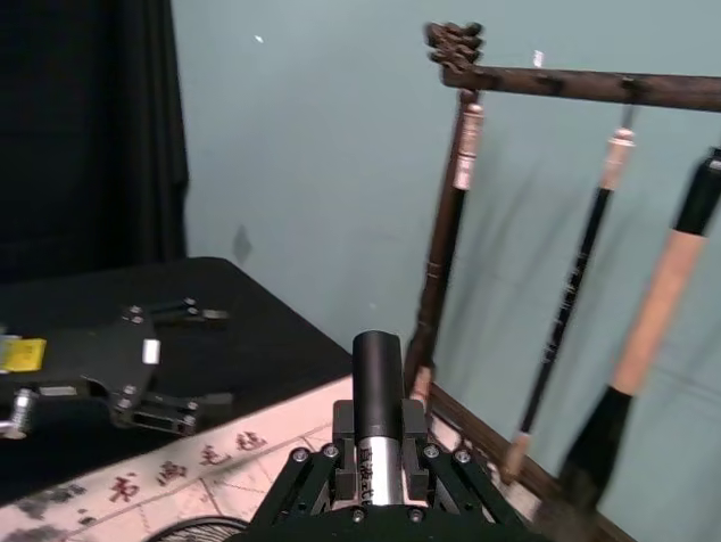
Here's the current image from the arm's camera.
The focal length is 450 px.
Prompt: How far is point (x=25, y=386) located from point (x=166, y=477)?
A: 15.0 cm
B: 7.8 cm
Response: A: 15.0 cm

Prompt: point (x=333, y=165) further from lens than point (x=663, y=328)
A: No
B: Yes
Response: B: Yes

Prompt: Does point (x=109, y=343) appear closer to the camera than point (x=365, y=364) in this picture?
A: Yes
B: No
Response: B: No

